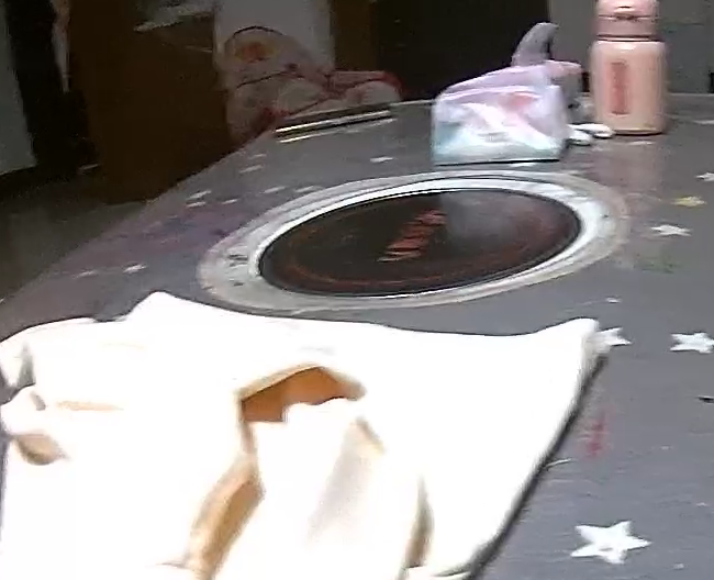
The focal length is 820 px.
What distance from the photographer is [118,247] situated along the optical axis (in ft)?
2.36

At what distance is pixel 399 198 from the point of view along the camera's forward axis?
71.0cm

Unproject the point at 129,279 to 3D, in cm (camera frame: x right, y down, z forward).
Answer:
(-17.8, -1.3, 62.3)

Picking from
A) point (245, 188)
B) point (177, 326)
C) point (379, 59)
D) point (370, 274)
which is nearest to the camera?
point (177, 326)

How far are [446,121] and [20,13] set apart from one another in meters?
4.58

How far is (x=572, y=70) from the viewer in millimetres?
967

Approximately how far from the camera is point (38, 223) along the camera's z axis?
13.142 ft

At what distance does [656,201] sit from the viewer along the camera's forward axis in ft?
1.97

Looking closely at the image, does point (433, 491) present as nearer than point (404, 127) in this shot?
Yes

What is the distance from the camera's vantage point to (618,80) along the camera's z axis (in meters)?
0.80

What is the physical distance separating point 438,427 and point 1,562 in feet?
0.61

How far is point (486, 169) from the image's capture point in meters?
0.75

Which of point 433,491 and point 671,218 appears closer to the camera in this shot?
point 433,491

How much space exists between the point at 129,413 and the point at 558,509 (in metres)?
0.21

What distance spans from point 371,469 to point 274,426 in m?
0.08

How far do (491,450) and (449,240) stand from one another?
0.29 metres

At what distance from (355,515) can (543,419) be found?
0.10 metres

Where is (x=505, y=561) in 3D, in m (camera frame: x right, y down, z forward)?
(0.049, 0.091, 0.259)

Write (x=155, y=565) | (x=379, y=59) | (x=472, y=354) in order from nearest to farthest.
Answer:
1. (x=155, y=565)
2. (x=472, y=354)
3. (x=379, y=59)

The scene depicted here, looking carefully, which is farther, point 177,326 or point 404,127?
point 404,127

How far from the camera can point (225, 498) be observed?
0.946ft

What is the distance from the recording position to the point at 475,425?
0.33 metres

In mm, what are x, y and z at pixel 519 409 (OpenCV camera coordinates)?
(67, 49, 331)
